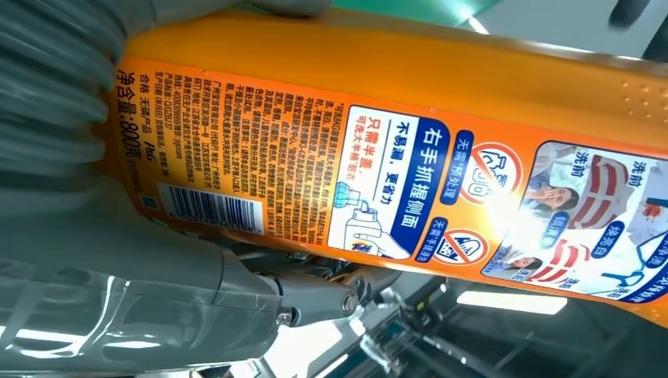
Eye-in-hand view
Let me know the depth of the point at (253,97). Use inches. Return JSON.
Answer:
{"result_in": 3.2}
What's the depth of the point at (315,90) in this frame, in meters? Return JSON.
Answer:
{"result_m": 0.082}
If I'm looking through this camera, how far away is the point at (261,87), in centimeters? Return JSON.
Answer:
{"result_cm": 8.0}
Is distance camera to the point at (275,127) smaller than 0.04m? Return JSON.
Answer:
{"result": false}
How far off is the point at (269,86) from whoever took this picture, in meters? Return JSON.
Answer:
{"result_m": 0.080}
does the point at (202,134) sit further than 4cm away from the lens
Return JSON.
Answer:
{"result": true}
